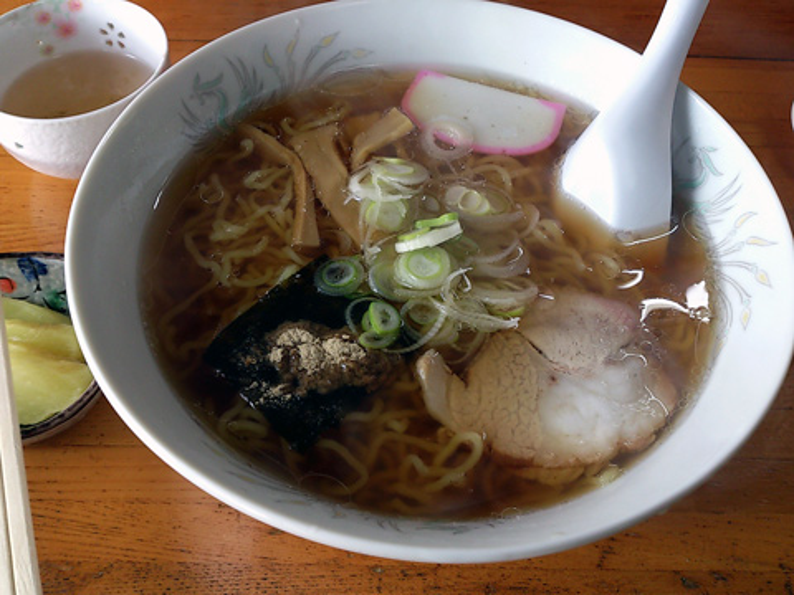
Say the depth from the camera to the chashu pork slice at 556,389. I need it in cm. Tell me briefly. Approximately 27.3 centimetres.
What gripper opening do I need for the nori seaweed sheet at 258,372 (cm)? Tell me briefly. Looks like 4.9 centimetres.
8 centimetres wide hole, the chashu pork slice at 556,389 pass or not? yes
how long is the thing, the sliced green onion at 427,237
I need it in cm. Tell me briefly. Roughly 2.2 centimetres at its longest.
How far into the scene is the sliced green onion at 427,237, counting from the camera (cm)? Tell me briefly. Roughly 28.3 centimetres from the viewpoint.
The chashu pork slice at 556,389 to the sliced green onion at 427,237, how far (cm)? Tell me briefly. approx 6.1 centimetres
